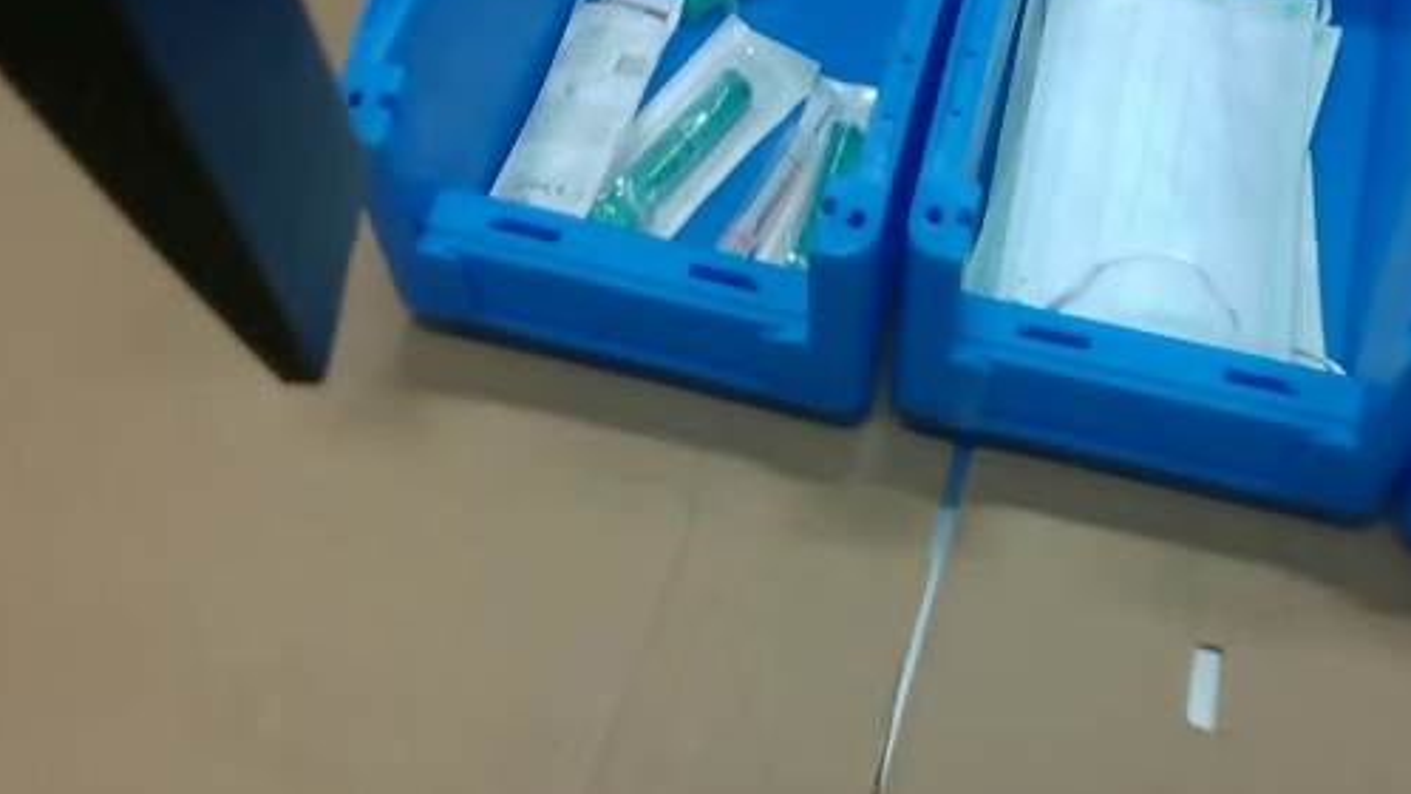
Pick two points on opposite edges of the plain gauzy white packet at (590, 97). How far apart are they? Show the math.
Actual size ≈ 3.2 cm
Edge pixels: (548, 78), (633, 117)
Size in pixels = √((633 − 548)² + (117 − 78)²) = 94 px
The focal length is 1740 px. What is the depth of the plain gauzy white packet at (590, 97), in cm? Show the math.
Distance from the camera = focal length × actual size ÷ size in pixels = 1740 × 3.2 ÷ 94 = 59.2 cm
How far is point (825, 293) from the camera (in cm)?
47.0
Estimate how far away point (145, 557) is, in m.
0.493
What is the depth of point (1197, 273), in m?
0.553
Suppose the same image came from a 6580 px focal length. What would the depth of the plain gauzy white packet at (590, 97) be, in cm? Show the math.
Distance from the camera = focal length × actual size ÷ size in pixels = 6580 × 3.2 ÷ 94 = 224.0 cm
